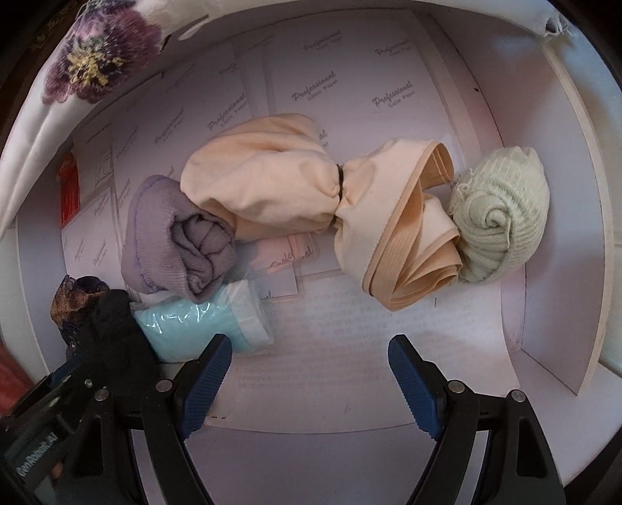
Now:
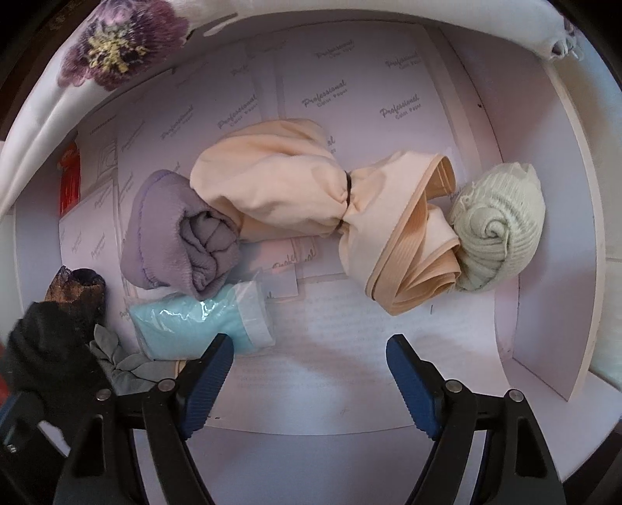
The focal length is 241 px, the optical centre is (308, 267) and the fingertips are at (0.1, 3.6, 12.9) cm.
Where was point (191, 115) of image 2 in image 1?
[182, 118]
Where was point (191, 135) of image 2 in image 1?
[183, 140]
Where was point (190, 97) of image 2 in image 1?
[180, 101]
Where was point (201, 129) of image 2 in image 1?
[192, 131]
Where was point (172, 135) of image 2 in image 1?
[164, 139]
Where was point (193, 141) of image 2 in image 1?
[185, 143]
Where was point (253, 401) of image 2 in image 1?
[256, 400]
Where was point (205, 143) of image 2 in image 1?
[196, 145]
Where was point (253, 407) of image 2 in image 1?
[256, 407]
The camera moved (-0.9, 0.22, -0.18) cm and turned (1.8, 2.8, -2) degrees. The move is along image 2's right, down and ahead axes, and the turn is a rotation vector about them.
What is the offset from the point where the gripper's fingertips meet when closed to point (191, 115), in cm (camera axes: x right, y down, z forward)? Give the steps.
Same point in image 1: (182, 118)
Lens distortion: too large to triangulate
Depth ≈ 13.6 cm
Right of the camera ≈ -8.6 cm
Down from the camera ≈ -11.2 cm
Offset = (right, down, depth) - fingertips = (-8.6, -11.2, 13.6) - (0.1, 3.6, 12.9) = (-8.7, -14.8, 0.7) cm
Would the fingertips close on that exact spot? no
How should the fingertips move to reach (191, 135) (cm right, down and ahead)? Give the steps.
Same point in image 1: (183, 140)
Lens distortion: too large to triangulate
Depth ≈ 13.6 cm
Right of the camera ≈ -8.2 cm
Down from the camera ≈ -9.3 cm
Offset = (right, down, depth) - fingertips = (-8.2, -9.3, 13.6) - (0.1, 3.6, 12.9) = (-8.3, -12.9, 0.7) cm
Would the fingertips close on that exact spot? no
